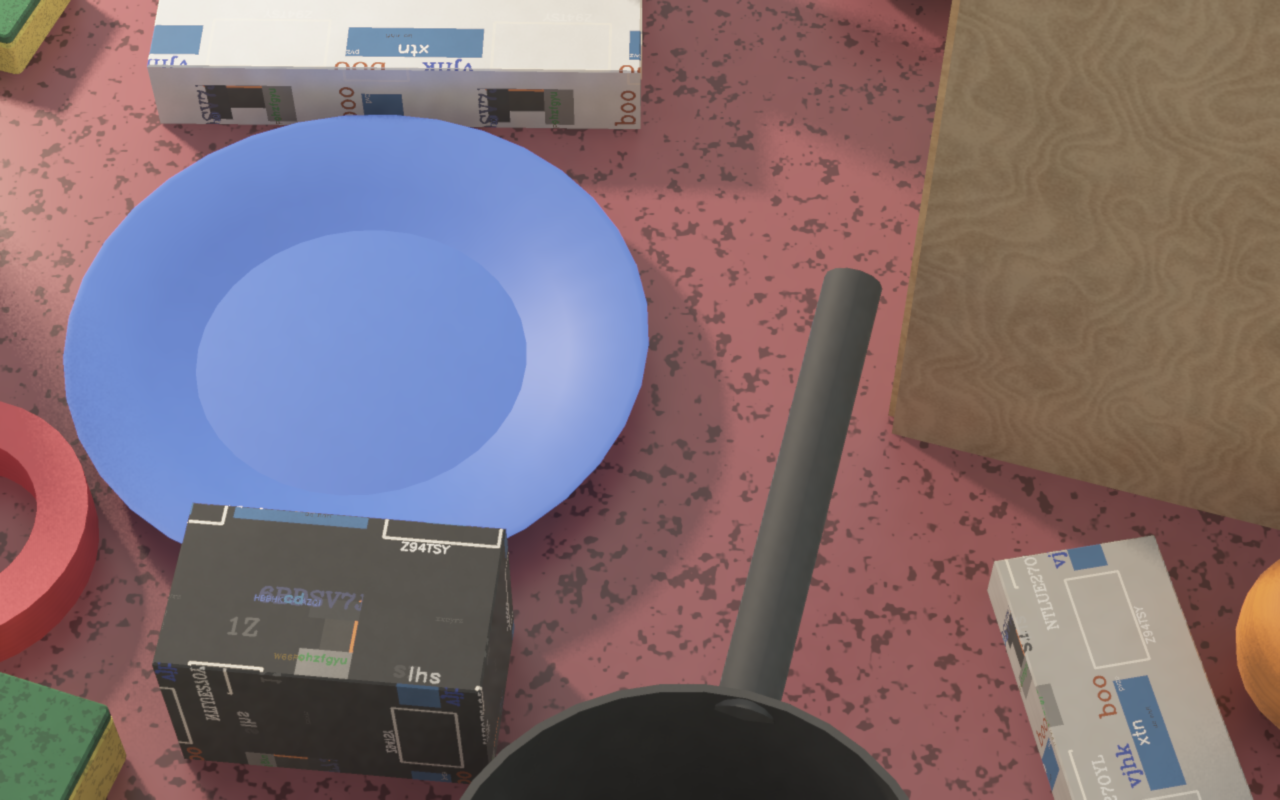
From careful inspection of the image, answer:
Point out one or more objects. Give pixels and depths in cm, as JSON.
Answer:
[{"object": "box", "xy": [399, 61], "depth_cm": 103.0}]

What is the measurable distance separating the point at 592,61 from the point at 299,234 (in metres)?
0.15

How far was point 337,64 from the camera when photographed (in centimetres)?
102.9

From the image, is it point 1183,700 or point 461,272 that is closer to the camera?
point 1183,700

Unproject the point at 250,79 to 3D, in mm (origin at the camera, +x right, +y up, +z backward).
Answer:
(-173, 143, -1035)

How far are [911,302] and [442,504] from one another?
20.2 centimetres

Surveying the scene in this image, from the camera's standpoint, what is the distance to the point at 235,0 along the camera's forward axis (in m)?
1.05

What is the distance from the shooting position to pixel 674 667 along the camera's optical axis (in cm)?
89.7

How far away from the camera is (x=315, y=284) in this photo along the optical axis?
100.1cm

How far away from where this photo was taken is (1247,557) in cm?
92.6

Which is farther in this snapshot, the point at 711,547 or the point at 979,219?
the point at 711,547

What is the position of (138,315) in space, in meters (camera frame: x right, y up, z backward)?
(-0.211, 0.036, -0.979)

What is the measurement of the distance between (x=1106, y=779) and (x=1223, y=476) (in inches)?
5.66

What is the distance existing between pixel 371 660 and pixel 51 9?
42.7 centimetres

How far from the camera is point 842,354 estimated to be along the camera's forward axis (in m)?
0.84

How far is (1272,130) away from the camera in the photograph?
0.76 meters

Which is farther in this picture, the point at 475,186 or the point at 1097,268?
the point at 475,186

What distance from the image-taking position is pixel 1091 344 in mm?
877
